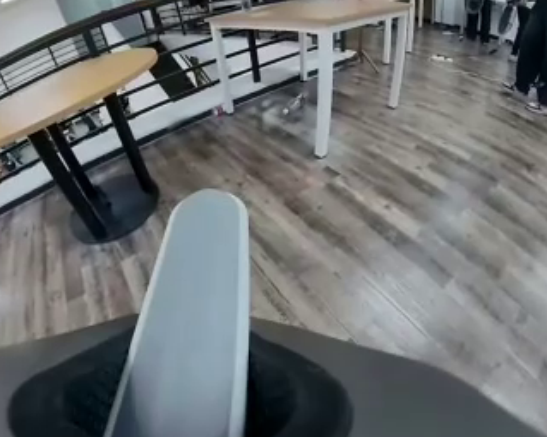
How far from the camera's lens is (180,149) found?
1.654 metres

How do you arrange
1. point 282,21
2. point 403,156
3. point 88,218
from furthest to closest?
point 403,156 > point 282,21 > point 88,218

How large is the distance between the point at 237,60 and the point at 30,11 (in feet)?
19.205

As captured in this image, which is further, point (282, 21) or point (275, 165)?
point (275, 165)

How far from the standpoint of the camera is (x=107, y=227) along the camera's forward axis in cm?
117.4

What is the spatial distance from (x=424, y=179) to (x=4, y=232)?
2585mm

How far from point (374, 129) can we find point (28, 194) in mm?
2492

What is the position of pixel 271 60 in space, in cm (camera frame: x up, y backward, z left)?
(145.2, -219.5, -5.6)

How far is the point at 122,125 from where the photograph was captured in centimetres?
104.5

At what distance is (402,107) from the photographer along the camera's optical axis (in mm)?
1948

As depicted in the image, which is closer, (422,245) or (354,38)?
(422,245)

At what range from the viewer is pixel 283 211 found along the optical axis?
1.266 m

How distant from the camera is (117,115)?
3.287 ft

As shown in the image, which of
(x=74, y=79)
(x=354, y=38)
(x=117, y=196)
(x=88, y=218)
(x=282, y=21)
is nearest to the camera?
(x=74, y=79)

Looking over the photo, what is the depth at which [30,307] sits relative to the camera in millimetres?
833

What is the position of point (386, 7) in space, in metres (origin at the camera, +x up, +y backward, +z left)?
(1.149, -1.238, -0.739)

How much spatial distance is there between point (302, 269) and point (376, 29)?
15.693 feet

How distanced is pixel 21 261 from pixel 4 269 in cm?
12.7

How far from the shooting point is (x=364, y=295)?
0.987m

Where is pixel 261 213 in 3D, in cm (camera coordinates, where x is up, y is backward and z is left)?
(2.4, -126.0, 5.6)

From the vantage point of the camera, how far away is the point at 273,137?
1.704 m

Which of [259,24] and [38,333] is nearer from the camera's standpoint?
[38,333]

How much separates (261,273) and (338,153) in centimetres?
90.7
